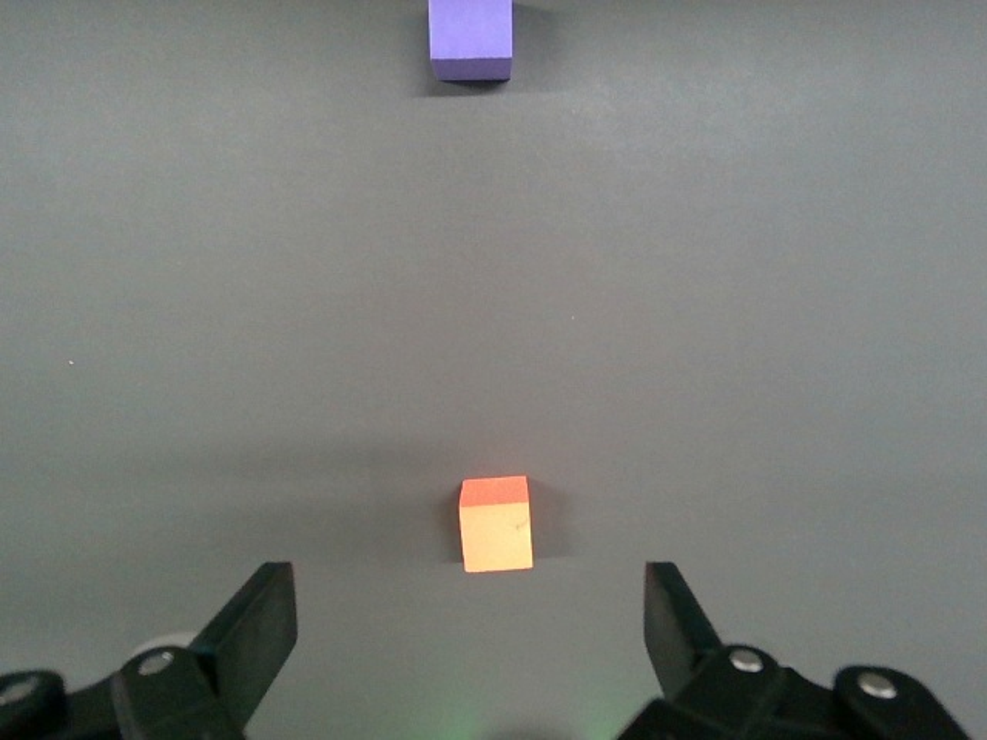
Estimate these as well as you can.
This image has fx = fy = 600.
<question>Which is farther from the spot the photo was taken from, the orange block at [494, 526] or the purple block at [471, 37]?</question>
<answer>the orange block</answer>
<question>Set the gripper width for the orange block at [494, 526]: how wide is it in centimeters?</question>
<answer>6.2 cm</answer>
